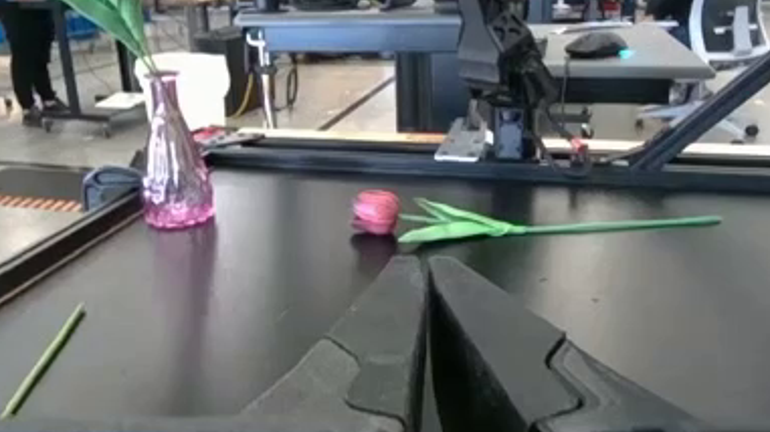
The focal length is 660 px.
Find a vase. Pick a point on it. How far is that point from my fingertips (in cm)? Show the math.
Where the fingertips would meet: pixel (428, 283), depth ~ 11.0 cm
Vase: pixel (174, 180), depth ~ 61.3 cm
Ahead = object depth - fingertip depth = 61.3 - 11.0 = 50.3 cm
Right of the fingertips ~ -19.1 cm
Down from the fingertips ~ -0.9 cm
Distance = sqrt(ahead**2 + right**2 + down**2) = sqrt(50.3**2 + (-19.1)**2 + (-0.9)**2) = 53.8 cm
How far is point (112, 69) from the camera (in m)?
5.031
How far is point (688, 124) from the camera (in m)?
0.667
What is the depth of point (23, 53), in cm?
426.4
